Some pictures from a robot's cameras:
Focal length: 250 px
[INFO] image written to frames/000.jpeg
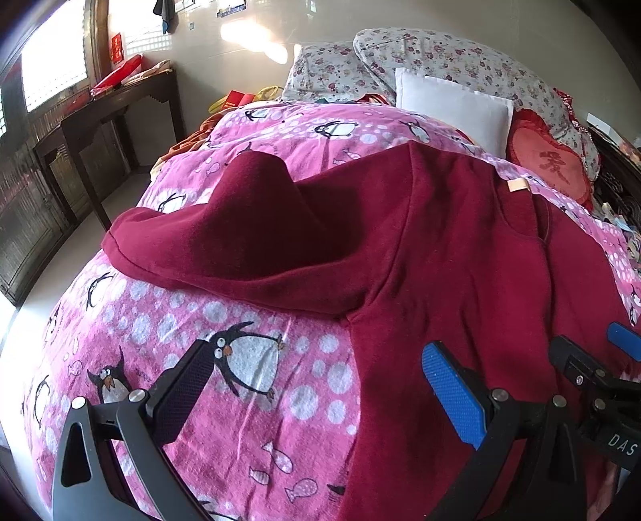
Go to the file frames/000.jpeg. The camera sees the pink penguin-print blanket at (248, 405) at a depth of 134 mm.
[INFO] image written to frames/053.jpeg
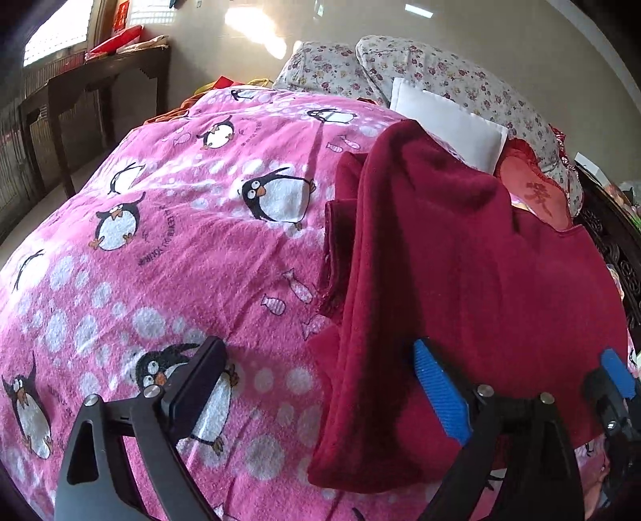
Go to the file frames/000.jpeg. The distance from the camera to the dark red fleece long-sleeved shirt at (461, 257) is 179 mm.
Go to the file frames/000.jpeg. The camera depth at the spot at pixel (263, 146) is 255 mm.
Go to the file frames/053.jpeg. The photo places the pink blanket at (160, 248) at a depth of 120 mm.
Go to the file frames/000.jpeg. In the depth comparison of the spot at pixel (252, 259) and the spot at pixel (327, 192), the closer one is the spot at pixel (252, 259).
